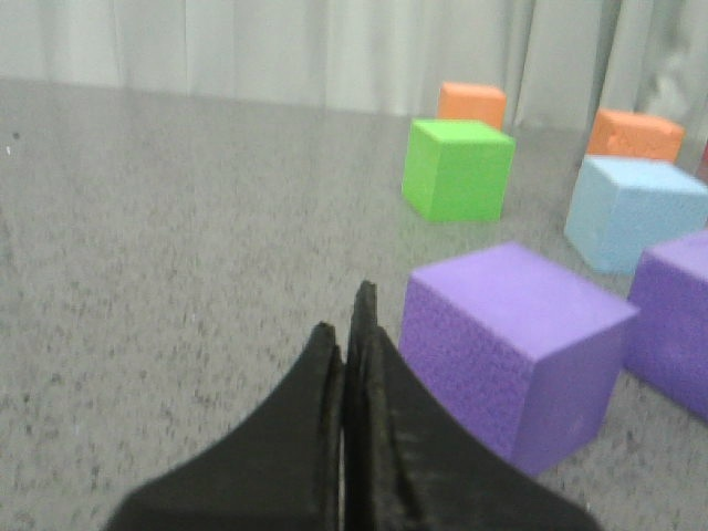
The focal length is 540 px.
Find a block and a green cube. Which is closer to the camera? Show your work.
Block: at (512, 340), depth ~ 17.1 cm
Green cube: at (458, 159), depth ~ 38.8 cm
Compare the depths: 17.1 < 38.8
Closer to the camera: block
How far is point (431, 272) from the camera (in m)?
0.206
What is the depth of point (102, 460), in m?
0.186
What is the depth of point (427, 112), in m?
0.742
